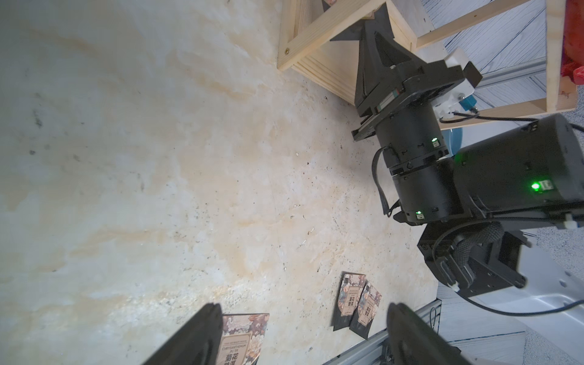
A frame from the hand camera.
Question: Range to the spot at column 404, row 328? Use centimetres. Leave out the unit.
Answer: 7.7

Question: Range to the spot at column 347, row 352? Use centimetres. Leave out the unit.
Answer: 37.5

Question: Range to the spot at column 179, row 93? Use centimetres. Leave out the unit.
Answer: 18.0

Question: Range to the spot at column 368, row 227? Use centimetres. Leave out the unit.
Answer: 38.9

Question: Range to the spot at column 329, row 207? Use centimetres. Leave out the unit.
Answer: 31.5

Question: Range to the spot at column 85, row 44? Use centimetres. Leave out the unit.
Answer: 14.3

